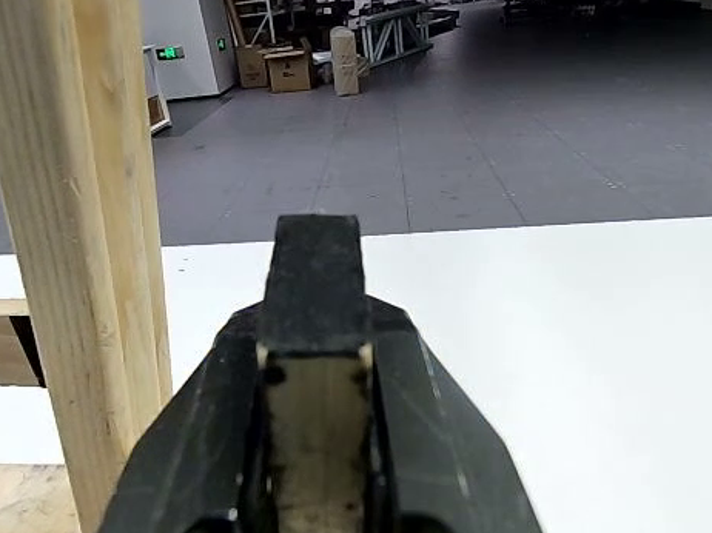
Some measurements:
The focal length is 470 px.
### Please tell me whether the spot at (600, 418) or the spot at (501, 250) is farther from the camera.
spot at (501, 250)

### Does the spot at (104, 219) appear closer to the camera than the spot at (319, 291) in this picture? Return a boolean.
false

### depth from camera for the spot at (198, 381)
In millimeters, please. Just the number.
69

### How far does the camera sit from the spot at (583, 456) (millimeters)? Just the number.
237

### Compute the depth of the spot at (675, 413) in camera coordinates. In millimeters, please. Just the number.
256

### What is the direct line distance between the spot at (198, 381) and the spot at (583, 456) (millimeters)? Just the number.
230

